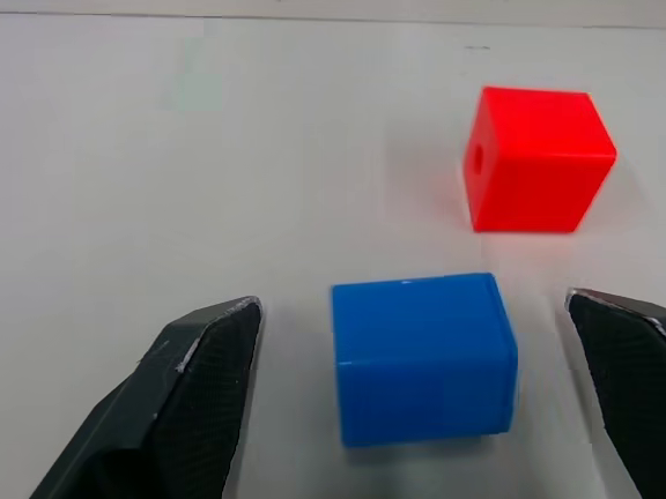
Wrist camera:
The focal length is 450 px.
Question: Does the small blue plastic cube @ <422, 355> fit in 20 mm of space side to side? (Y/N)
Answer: N

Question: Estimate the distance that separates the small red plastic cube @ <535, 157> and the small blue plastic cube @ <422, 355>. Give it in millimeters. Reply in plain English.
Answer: The 3D distance between the small red plastic cube @ <535, 157> and the small blue plastic cube @ <422, 355> comes to 61 mm.

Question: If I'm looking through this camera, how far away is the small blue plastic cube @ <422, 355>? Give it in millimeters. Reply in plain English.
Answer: The camera depth at the small blue plastic cube @ <422, 355> is 77 mm.

